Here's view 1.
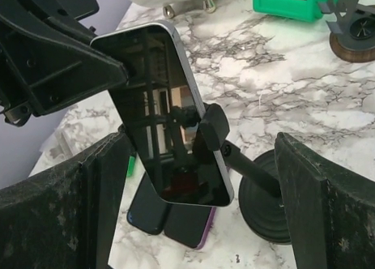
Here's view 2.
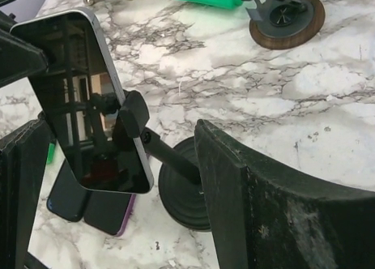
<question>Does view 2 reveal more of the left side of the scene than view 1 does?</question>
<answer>No</answer>
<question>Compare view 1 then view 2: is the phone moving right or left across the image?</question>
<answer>Left</answer>
